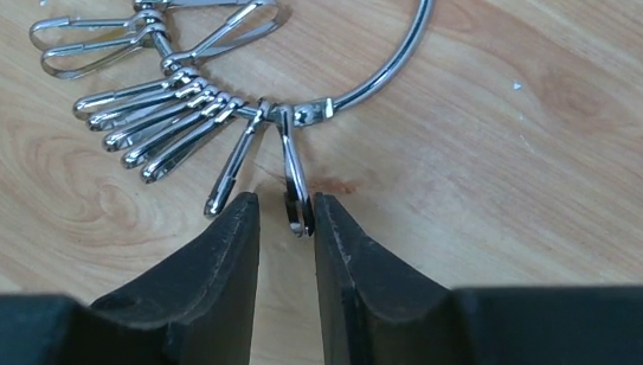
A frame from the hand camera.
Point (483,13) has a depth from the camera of 14.1 cm.
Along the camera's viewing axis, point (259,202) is 15.3 cm out.
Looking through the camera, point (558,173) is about 14.9 cm away.
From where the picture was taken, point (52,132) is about 15.2 cm away.
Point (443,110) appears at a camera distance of 14.7 cm.
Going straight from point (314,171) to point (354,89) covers 2.7 cm.
